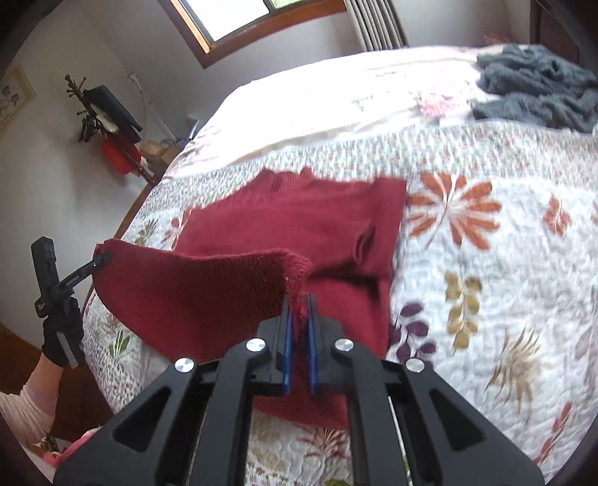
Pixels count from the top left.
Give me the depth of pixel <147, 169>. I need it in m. 1.860
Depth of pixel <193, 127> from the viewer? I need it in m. 1.930
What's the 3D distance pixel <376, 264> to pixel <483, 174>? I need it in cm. 25.3
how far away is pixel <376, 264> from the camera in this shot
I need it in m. 0.269
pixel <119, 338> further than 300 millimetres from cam Yes.
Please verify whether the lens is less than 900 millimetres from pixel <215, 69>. No.
